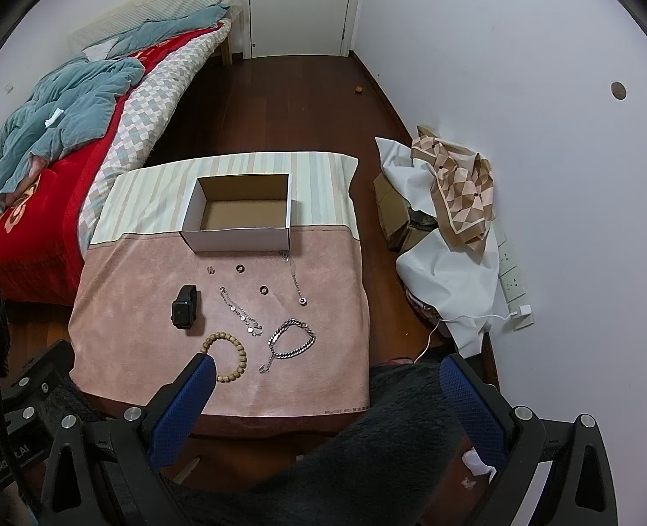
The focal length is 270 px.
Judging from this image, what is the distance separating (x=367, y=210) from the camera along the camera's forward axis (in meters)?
1.092

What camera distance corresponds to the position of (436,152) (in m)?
0.895

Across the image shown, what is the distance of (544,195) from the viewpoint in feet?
1.710

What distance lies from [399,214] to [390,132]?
798mm

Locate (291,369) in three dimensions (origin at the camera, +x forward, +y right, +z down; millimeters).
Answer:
(378, -49, 160)

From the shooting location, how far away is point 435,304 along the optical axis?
727 millimetres

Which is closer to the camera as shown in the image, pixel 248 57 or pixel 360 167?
pixel 360 167

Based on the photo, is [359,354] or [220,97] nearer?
[359,354]

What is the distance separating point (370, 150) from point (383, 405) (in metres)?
1.246

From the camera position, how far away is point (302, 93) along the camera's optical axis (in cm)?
151.1

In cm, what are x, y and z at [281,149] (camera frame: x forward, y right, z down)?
(122.3, -20.6, -56.0)

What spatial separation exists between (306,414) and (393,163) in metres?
0.893

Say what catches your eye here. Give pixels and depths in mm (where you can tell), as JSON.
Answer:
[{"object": "black watch", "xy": [184, 308], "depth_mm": 355}, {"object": "thick silver chain bracelet", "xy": [292, 334]}, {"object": "thin pendant chain", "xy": [294, 279]}, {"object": "open white cardboard box", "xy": [239, 239], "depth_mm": 422}, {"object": "wooden bead bracelet", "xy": [237, 353]}, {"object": "thin charm chain", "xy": [240, 310]}]

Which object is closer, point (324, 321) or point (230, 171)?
point (324, 321)

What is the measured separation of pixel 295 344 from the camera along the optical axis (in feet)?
1.300

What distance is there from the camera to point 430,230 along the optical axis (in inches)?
32.68

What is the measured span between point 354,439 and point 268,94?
183.7 centimetres

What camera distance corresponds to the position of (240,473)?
24.18 inches
